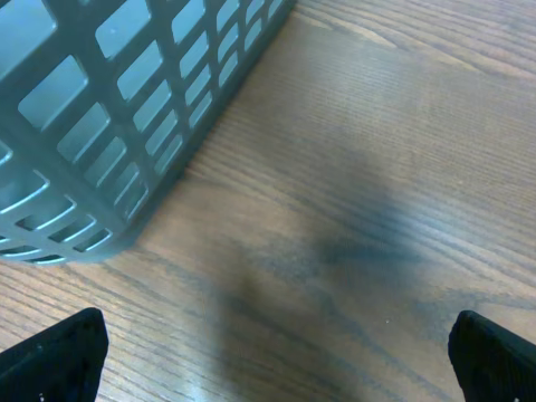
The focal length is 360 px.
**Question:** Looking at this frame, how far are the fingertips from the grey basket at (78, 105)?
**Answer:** I'd put it at 0.096 meters.

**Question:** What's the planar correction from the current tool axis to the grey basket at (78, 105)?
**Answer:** You'd move 0.065 meters left and 0.048 meters up.

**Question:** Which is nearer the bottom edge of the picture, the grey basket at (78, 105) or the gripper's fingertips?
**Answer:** The gripper's fingertips are nearer the bottom of the picture than the grey basket at (78, 105).

